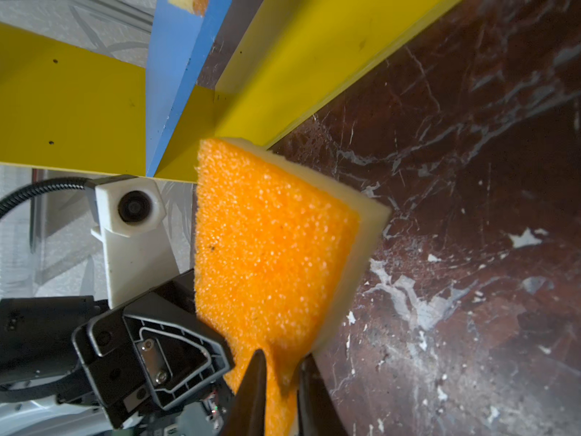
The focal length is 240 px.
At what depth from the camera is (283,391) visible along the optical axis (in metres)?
0.083

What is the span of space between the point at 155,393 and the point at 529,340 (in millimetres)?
217

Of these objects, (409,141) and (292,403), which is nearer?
(292,403)

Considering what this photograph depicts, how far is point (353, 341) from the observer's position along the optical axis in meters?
0.236

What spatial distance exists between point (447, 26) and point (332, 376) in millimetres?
297

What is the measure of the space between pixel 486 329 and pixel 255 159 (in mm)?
173

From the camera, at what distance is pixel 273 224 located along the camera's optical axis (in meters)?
0.075

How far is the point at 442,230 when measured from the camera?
6.99 inches

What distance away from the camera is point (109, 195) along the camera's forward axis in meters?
0.141

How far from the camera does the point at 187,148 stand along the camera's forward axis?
481 mm

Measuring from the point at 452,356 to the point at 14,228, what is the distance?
29.21 inches

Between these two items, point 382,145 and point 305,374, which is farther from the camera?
point 382,145

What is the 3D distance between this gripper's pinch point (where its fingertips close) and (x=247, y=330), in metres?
0.016

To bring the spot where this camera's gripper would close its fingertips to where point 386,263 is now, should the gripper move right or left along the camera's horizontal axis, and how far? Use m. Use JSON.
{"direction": "right", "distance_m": 0.086}

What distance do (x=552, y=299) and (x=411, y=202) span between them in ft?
0.295

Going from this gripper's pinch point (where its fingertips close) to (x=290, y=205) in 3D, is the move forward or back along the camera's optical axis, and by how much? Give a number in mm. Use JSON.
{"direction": "back", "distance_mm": 24}

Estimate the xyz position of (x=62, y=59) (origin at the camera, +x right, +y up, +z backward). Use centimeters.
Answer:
(-37.0, 24.1, -38.0)

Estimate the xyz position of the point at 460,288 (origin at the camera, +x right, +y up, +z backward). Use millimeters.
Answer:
(113, -44, -168)

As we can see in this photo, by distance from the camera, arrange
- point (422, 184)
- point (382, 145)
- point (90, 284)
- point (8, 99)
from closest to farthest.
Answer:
point (422, 184), point (382, 145), point (8, 99), point (90, 284)

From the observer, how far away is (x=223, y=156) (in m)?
0.088

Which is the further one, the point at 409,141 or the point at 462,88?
the point at 409,141

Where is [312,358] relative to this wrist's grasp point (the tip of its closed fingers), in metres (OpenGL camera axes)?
(0.013, 0.006, 0.010)

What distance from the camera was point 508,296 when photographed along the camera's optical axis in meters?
0.149

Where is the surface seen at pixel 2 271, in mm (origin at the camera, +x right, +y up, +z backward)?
(-602, -104, -480)

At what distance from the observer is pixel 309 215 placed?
0.214 feet

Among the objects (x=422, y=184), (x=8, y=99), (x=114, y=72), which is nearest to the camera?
(x=422, y=184)

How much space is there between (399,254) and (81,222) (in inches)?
29.49
